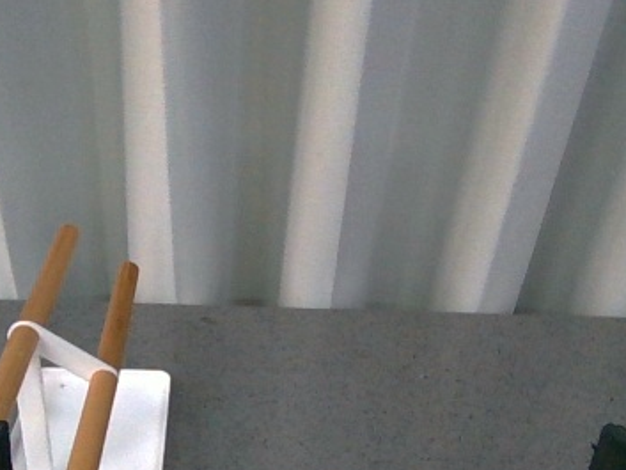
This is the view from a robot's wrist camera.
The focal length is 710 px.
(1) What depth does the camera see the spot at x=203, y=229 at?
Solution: ~25.3 inches.
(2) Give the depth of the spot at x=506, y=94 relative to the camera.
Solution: ~24.4 inches.
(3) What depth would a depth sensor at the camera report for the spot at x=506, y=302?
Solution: ~28.7 inches.
